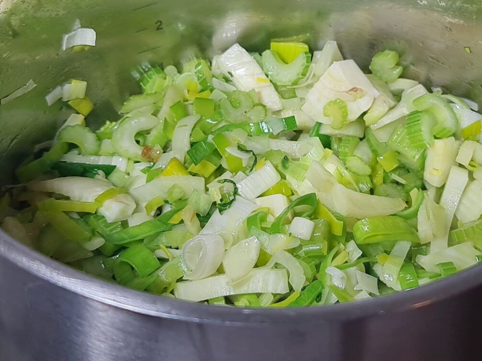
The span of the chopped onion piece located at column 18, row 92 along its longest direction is 1.6 cm.
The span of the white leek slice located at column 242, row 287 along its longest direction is 4.1 cm.
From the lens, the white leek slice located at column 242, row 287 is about 34.5 cm away.
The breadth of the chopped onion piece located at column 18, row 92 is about 0.3 cm.
